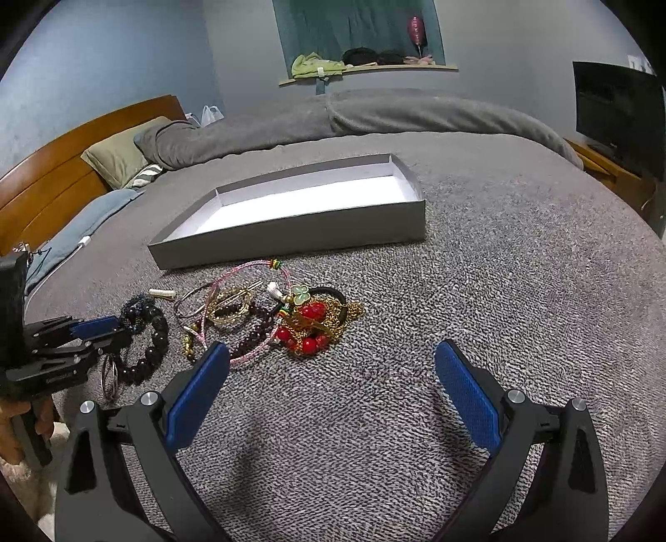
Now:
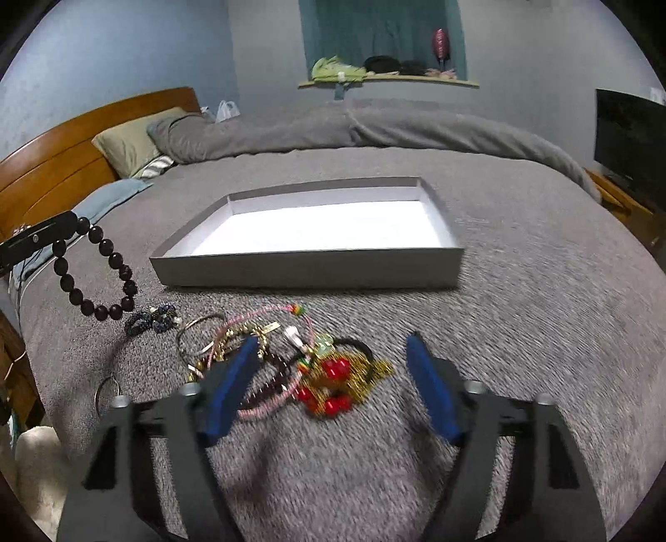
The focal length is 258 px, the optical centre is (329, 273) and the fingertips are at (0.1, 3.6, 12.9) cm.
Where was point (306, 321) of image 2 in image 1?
[285, 276]
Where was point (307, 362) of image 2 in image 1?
[287, 309]
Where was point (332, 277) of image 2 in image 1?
[309, 240]
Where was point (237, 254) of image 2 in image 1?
[224, 228]
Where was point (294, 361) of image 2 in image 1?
[276, 312]
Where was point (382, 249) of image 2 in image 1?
[350, 208]
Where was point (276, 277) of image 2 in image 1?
[260, 247]
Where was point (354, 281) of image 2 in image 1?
[328, 242]
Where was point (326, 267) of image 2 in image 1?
[302, 230]
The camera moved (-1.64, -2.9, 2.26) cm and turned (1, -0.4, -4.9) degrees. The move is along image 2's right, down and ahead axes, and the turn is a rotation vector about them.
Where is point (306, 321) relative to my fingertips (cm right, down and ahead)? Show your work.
Same point in image 1: (285, 276)
Lens distortion: small
With the camera's turn undone = (285, 276) rotated by (-1, 0.4, 4.9) degrees = (287, 277)
Disparity in y = 277 - 321 = -44 px
Pixels from centre = 277 - 273 = 4 px
Depth = (focal length × move down - pixels from centre × move ahead) / disparity = (258 × (-2.9) - 4 × 2.26) / (-44) = (-748.2 - 9.04) / (-44) = -757.24 / (-44) = 17.2 cm
Right of the camera = (x - centre x) × depth / focal length = (306 - 329) × 17.2 / 258 = -1.5 cm
Down from the camera = (y - centre y) × depth / focal length = (321 - 273) × 17.2 / 258 = 3.2 cm
From the fingertips = (right, down, depth) - fingertips = (-1.5, 3.2, 17.2) - (0.1, 3.6, 12.9) = (-1.6, -0.4, 4.3) cm
Between the fingers? no
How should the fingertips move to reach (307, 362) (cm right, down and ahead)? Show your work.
Same point in image 1: (287, 309)
Lens distortion: too large to triangulate
Depth ≈ 14.6 cm
Right of the camera ≈ -1.3 cm
Down from the camera ≈ 5.3 cm
From the fingertips = (right, down, depth) - fingertips = (-1.3, 5.3, 14.6) - (0.1, 3.6, 12.9) = (-1.4, 1.7, 1.7) cm
Between the fingers? no
